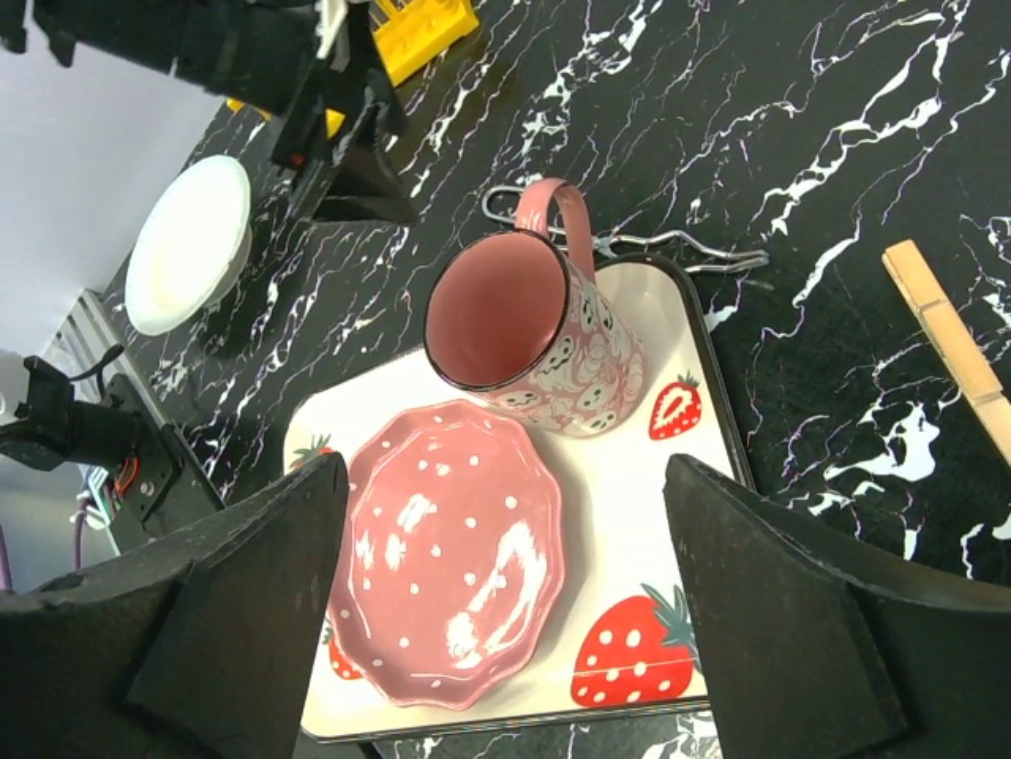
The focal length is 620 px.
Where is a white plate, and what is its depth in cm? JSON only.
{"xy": [191, 252], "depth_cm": 68.7}
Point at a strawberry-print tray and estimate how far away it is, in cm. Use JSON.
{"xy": [616, 652], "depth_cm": 34.7}
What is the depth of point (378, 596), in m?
0.430
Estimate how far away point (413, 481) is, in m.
0.443
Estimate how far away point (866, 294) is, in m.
0.336
